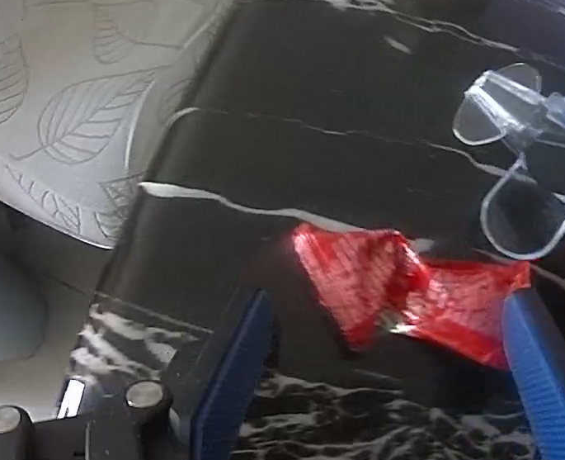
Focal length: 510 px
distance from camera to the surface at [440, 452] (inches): 4.9
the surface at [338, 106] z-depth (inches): 6.5
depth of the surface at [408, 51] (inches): 6.8
